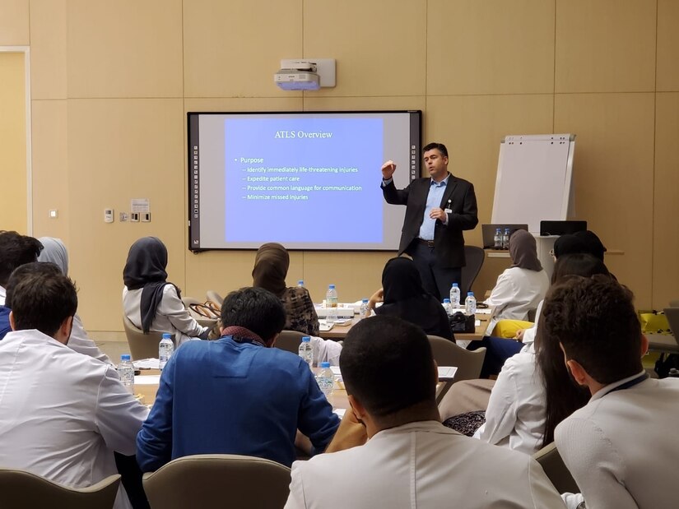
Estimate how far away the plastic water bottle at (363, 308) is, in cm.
622.3
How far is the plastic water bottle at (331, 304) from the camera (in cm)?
636.3
